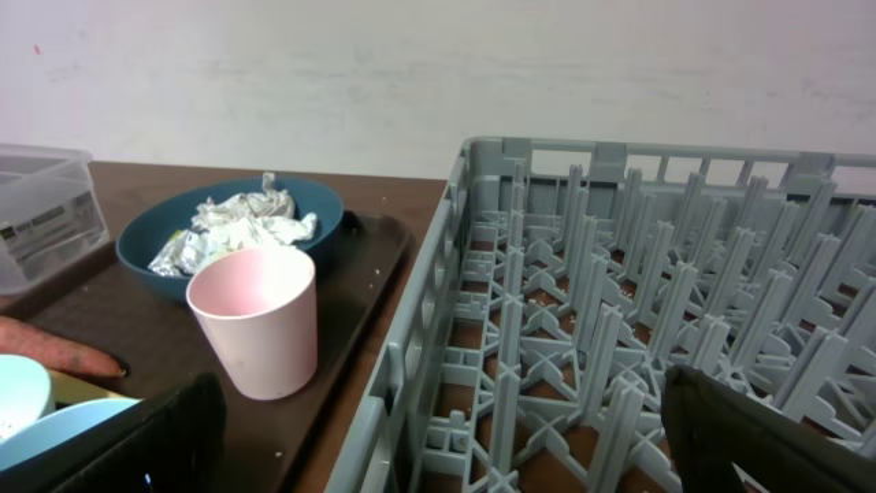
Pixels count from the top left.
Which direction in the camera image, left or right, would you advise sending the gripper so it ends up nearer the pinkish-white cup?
left
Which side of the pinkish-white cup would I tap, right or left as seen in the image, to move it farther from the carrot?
left
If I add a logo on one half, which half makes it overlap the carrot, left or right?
left
